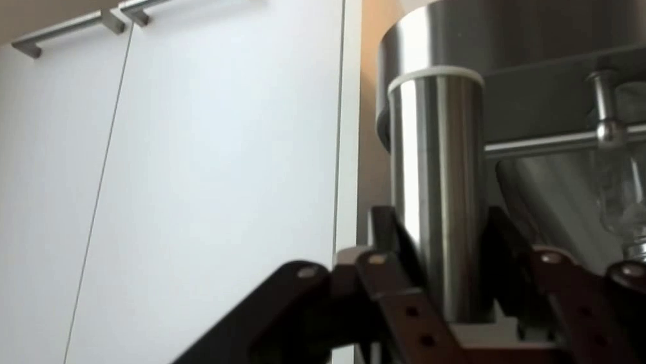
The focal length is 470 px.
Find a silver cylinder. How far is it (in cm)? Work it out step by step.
Location: (437, 141)
Opposite edges: (392, 196), (484, 194)
Span in pixels = √((484 − 392)² + (196 − 194)²) = 92 px
Real span ≈ 2.9 cm
Depth = focal length × real span ÷ span in pixels = 470 × 2.9 ÷ 92 = 14.8 cm
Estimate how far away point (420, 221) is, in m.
0.14
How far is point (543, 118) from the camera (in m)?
0.26
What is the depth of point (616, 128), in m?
0.20
